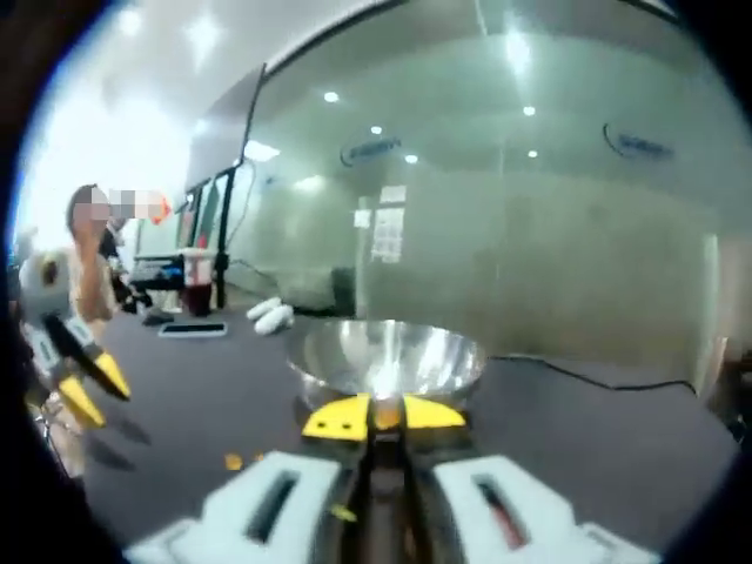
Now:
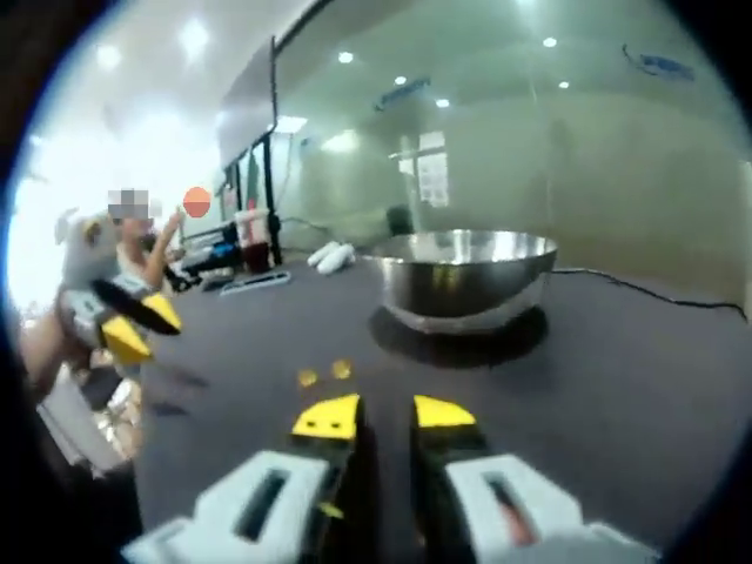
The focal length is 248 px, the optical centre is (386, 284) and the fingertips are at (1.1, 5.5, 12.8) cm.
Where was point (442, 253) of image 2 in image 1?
[370, 352]
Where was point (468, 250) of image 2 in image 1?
[397, 351]
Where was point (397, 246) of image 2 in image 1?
[328, 334]
